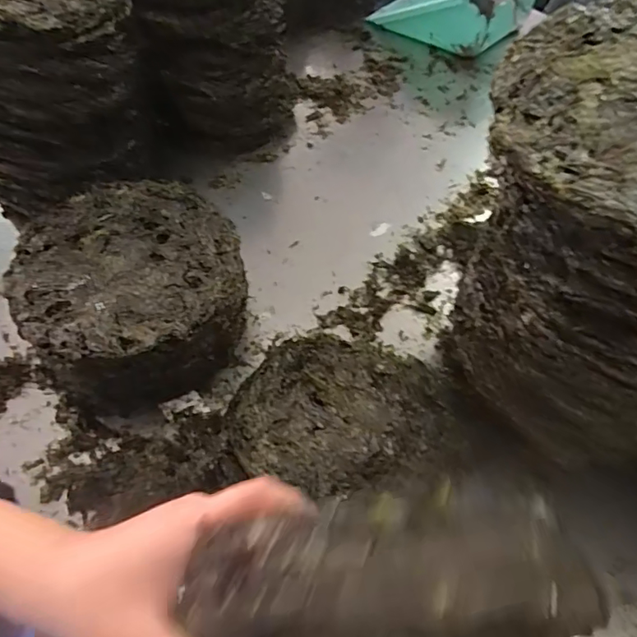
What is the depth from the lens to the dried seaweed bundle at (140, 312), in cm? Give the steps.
Edges: (4, 294), (247, 294)
Physical size across the line of sight ≈ 24.3 cm
Size in pixels = 247 − 4 = 243 px
Focal length ≈ 520 px
Distance from the camera = focal length × physical size ÷ size in pixels = 520 × 24.3 ÷ 243 = 52.0 cm
